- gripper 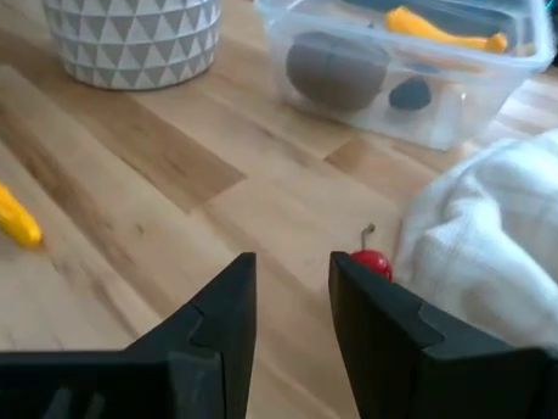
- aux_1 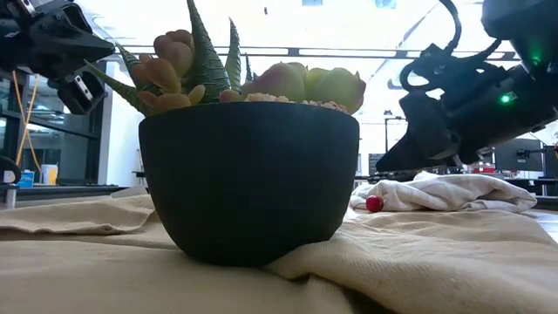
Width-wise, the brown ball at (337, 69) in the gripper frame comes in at 6.2 cm.
